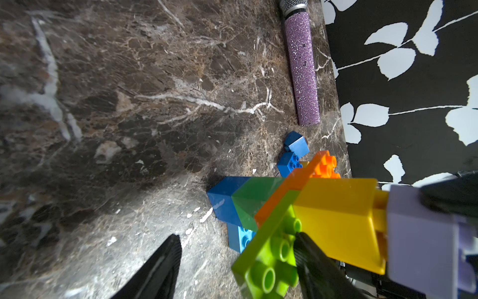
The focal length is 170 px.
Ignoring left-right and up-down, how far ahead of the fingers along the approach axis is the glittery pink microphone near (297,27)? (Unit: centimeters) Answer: 28.3 cm
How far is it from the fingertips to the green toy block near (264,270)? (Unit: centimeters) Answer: 2.7 cm
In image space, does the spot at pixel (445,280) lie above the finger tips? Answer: no
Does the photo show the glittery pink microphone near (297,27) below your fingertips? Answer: no
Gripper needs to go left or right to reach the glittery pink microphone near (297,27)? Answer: right
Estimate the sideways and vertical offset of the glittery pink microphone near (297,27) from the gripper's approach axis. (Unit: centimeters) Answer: right by 11.0 cm; up by 12.7 cm
